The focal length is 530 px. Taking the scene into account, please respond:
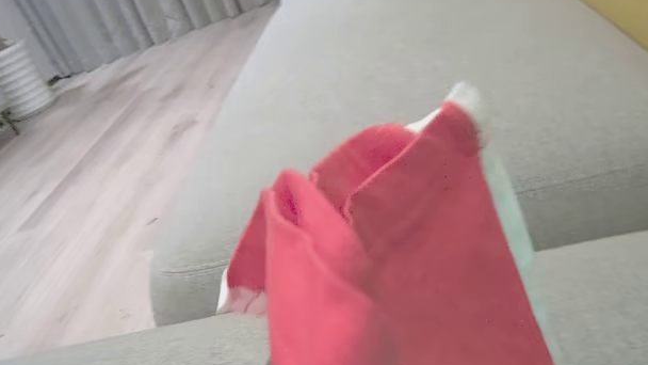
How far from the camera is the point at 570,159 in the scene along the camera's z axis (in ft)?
1.471

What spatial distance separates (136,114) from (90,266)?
119.0 cm

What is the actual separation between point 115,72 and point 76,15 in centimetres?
57.4

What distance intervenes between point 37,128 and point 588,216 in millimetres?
2948

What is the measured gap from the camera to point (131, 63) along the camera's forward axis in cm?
341.6

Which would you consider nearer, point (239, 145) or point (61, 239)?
point (239, 145)

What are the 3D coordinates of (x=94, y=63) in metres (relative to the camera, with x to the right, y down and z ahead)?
(-1.577, -0.801, 3.797)

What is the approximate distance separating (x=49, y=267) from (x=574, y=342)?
147.3 cm

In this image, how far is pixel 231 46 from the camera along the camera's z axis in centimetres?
288.6

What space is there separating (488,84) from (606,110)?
0.124 meters

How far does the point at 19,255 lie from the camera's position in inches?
60.76

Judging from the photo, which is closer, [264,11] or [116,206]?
[116,206]

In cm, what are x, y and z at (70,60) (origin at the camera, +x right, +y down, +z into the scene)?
(-173.5, -82.3, 379.0)

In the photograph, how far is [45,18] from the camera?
365.6 cm

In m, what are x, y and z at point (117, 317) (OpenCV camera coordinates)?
(-0.445, 0.288, 1.102)

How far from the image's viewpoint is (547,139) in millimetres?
467

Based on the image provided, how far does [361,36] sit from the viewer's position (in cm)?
83.2

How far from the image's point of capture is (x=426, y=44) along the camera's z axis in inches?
28.29

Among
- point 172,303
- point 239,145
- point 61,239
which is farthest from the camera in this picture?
point 61,239

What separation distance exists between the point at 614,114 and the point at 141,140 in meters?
1.875

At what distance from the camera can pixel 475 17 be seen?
757mm

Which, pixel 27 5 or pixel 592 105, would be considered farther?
pixel 27 5

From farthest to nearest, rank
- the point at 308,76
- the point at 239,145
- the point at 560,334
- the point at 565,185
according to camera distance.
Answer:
1. the point at 308,76
2. the point at 239,145
3. the point at 565,185
4. the point at 560,334
